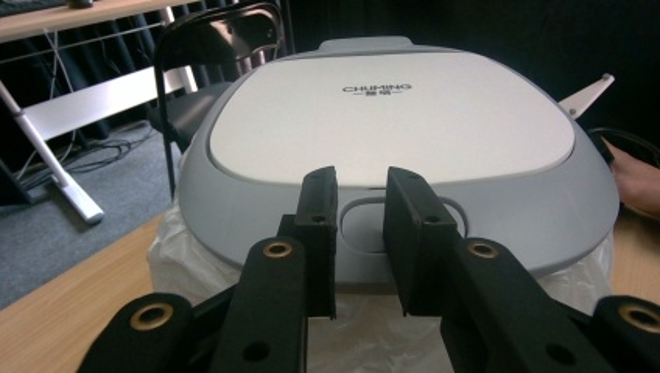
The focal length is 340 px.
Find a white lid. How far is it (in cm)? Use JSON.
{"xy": [461, 125], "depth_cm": 15.3}
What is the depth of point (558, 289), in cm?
9.9
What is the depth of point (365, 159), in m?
0.129
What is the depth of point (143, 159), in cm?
178.5
